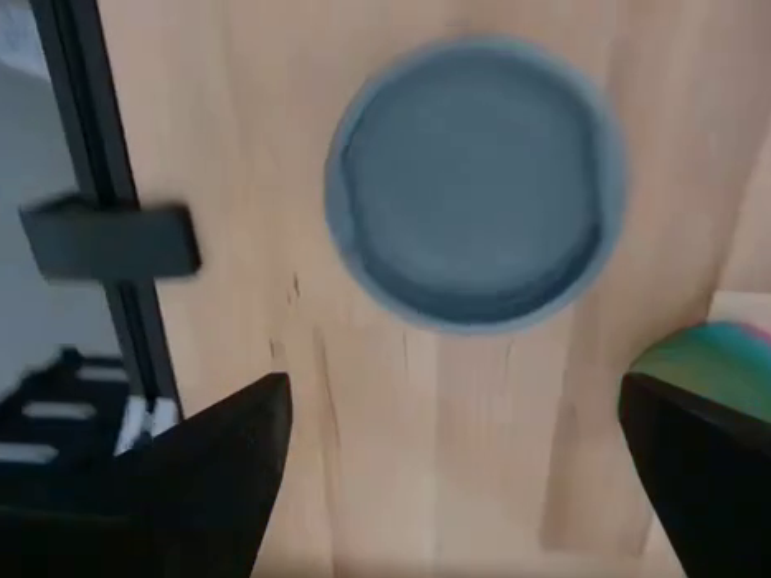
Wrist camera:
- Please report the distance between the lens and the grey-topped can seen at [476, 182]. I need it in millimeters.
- Somewhere near 168 mm.
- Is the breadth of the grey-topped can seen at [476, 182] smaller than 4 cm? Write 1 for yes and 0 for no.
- 0
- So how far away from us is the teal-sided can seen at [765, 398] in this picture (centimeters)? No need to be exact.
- Close to 14 cm.
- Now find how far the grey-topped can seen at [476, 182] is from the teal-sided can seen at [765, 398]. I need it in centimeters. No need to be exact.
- That's roughly 10 cm.
